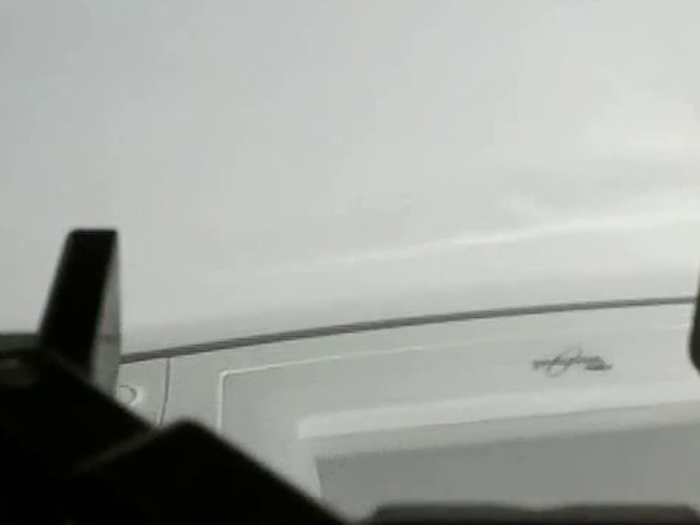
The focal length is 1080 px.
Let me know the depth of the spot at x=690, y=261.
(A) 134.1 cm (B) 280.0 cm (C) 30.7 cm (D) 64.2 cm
D
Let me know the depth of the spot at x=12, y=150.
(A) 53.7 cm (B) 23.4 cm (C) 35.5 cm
A
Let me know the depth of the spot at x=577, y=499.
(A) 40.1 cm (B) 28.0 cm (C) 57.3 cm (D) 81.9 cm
C
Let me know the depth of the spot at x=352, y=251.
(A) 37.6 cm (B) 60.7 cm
B
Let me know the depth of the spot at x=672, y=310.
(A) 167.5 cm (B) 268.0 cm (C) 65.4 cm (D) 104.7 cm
C
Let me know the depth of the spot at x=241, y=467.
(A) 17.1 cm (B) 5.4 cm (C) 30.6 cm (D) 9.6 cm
D
